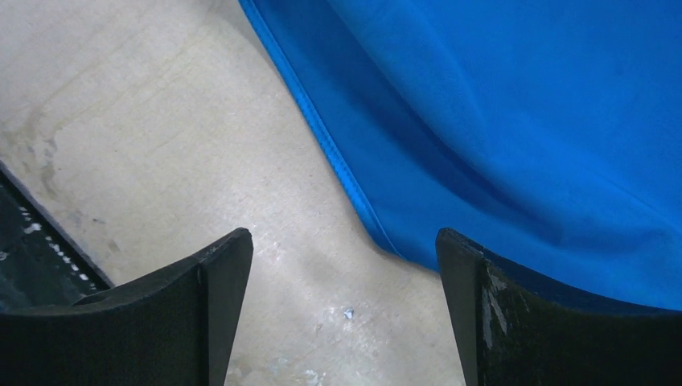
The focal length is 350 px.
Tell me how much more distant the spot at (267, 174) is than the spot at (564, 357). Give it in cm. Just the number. 14.8
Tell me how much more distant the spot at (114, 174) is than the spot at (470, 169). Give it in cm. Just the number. 4.2
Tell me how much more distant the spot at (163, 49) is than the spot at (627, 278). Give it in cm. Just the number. 5.5
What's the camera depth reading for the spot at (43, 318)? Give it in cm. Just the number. 4.8
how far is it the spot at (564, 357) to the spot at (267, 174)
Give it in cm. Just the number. 17.8
